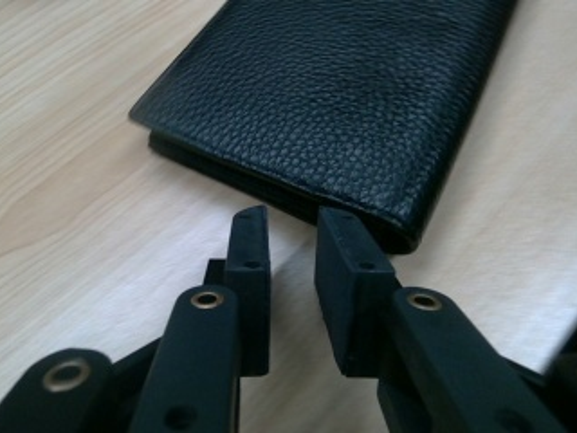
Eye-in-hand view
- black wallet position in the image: (341, 100)
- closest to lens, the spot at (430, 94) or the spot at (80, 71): The spot at (430, 94).
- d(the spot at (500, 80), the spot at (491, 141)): 3 cm.
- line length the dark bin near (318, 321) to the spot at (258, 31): Not visible.
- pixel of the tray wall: Not in this picture.
